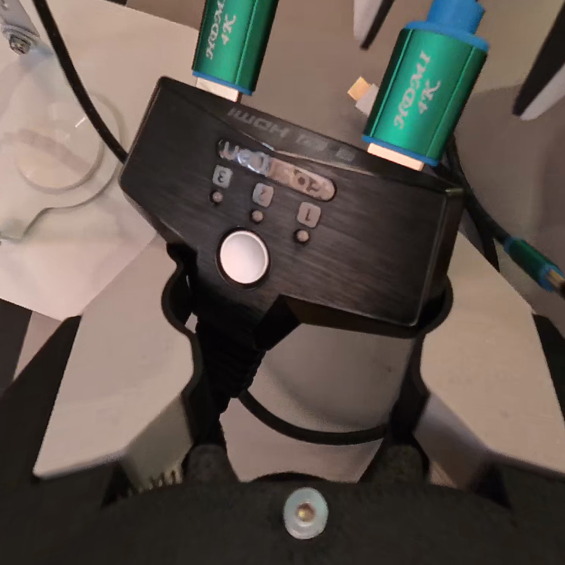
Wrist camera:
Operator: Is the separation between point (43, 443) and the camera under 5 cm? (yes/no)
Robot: no
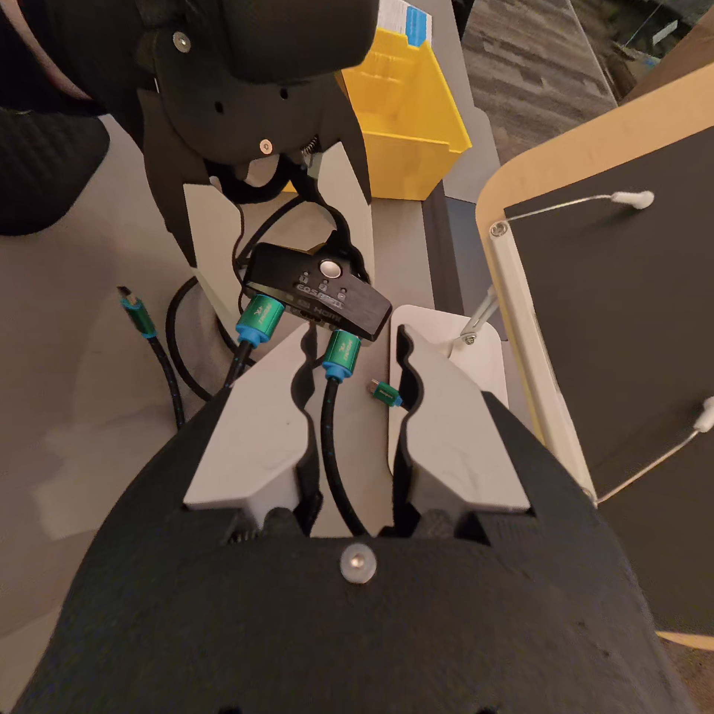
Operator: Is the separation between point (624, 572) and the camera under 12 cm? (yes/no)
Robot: yes
